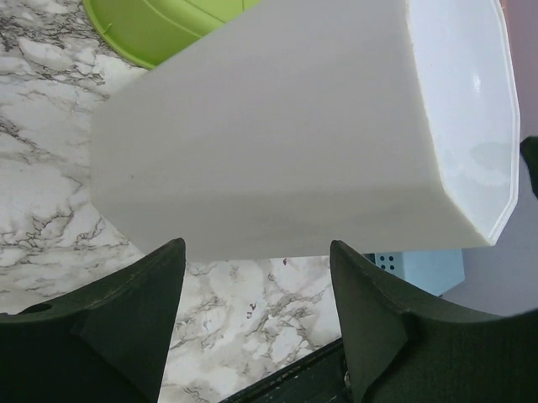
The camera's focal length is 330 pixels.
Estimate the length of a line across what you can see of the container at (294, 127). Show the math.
Physical size ≈ 33.4 cm
Edges: (92, 134), (519, 121)
Size in the image = √((519 - 92)² + (134 - 121)²) = 427 px
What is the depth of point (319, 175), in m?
0.149
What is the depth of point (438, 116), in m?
0.122
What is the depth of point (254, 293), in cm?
42.0
